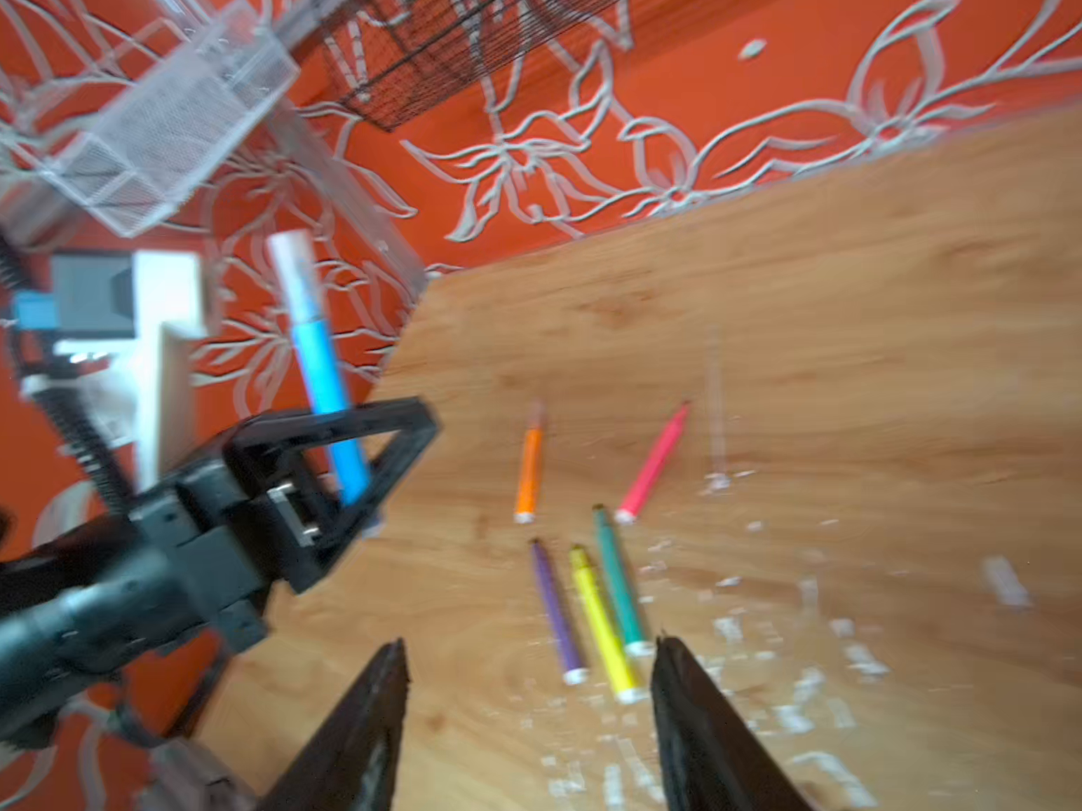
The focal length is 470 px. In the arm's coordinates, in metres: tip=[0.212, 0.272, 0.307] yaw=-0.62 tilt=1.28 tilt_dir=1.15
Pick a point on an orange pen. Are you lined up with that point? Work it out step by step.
Orange pen: pixel (528, 472)
Where the gripper would land if lowered vertically: (803, 789)
Gap right in the image ≈ -0.170 m
Gap up in the image ≈ 0.256 m
Image right, in the arm's axes = (cos(yaw), sin(yaw)) = (cos(-0.62), sin(-0.62)) = (0.814, -0.581)
Image up, in the arm's axes = (-sin(yaw), cos(yaw)) = (0.581, 0.814)
Move = gap right × image right + gap up × image up = -0.170 × (0.814, -0.581) + 0.256 × (0.581, 0.814) = (0.010, 0.307) m
Goal = tip + move = (0.212, 0.272) + (0.010, 0.307) = (0.222, 0.579) m
Distance to move = √(0.010² + 0.307²) = 0.307 m
Lined up (within 0.02 m)? 0.307 ≥ 0.02, so no
